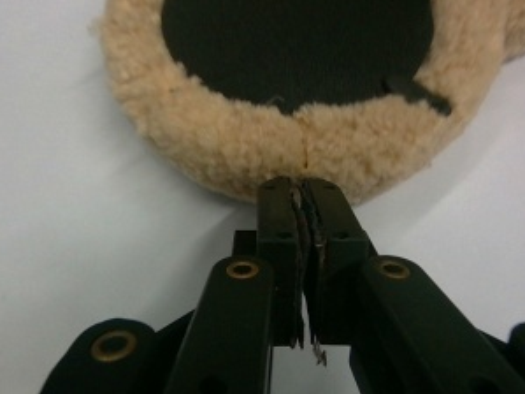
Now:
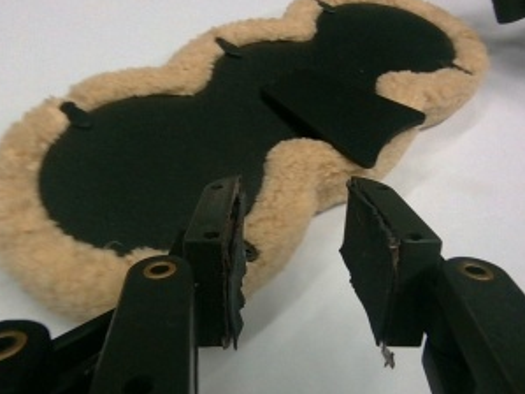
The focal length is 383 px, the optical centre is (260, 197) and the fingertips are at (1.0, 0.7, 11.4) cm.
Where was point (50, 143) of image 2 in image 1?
out of view
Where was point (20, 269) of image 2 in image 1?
[175, 132]
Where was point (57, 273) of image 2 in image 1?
[220, 134]
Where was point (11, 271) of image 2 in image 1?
[164, 135]
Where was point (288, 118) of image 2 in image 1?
out of view
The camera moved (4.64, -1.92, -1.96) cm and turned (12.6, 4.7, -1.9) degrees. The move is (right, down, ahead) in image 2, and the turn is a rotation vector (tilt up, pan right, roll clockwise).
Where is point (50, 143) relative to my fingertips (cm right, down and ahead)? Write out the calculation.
In image 1: out of view, so can't triangulate
Estimated depth ≈ 15.8 cm
Right of the camera = (x − centre x) × depth / focal length = (50 − 260) × 15.8 / 383 = -8.7 cm
Down from the camera = (y − centre y) × depth / focal length = (143 − 197) × 15.8 / 383 = -2.2 cm
Offset = (right, down, depth) − fingertips = (-8.7, -2.2, 15.8) − (1.0, 0.7, 11.4) = (-9.7, -2.9, 4.4) cm
Between the fingers? no
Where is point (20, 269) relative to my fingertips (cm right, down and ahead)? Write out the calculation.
In image 1: (175, 132)
Lens distortion: small
Corrected for the turn = (175, 132) rotated by (-12.6, -4.7, 1.9) degrees = (144, 213)
Shift in x = 144 − 20 = 124 px
Pixels from centre = 144 − 260 = -116 px
Depth = (focal length × move right − pixels from centre × move ahead) / shift = (383 × 4.64 − (-116) × (-1.96)) / 124 = (1777.12 − 227.36) / 124 = 1549.76 / 124 = 12.5 cm
Right of the camera = (x − centre x) × depth / focal length = (20 − 260) × 12.5 / 383 = -7.8 cm
Down from the camera = (y − centre y) × depth / focal length = (269 − 197) × 12.5 / 383 = 2.3 cm
Offset = (right, down, depth) − fingertips = (-7.8, 2.3, 12.5) − (1.0, 0.7, 11.4) = (-8.8, 1.6, 1.1) cm
Between the fingers? no
